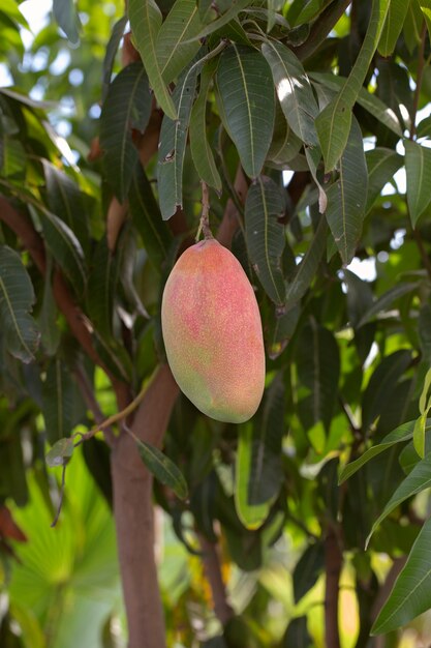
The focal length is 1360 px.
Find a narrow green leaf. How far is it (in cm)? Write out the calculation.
Location: (348, 196)
Edge pixels: (343, 262), (356, 120)
Size in pixels = sqrt((356 - 343)^2 + (262 - 120)^2) = 143 px
True size ≈ 11.4 cm
Depth = focal length * true size / size in pixels = 1360 * 11.4 / 143 = 108.4 cm
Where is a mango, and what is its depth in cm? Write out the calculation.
Location: (213, 333)
Edge pixels: (198, 242), (234, 422)
Size in pixels = sqrt((234 - 198)^2 + (422 - 242)^2) = 184 px
True size ≈ 13.4 cm
Depth = focal length * true size / size in pixels = 1360 * 13.4 / 184 = 99.0 cm
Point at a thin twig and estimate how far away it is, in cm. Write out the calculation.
Location: (61, 494)
Edge pixels: (53, 528), (66, 460)
Size in pixels = sqrt((66 - 53)^2 + (528 - 460)^2) = 69 px
True size ≈ 6.1 cm
Depth = focal length * true size / size in pixels = 1360 * 6.1 / 69 = 120.2 cm
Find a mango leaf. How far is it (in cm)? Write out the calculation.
Location: (176, 144)
Edge pixels: (163, 218), (194, 63)
Size in pixels = sqrt((194 - 163)^2 + (218 - 63)^2) = 158 px
True size ≈ 12.2 cm
Depth = focal length * true size / size in pixels = 1360 * 12.2 / 158 = 105.0 cm
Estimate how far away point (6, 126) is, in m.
1.502
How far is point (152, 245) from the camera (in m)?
1.451
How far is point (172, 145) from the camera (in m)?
1.049
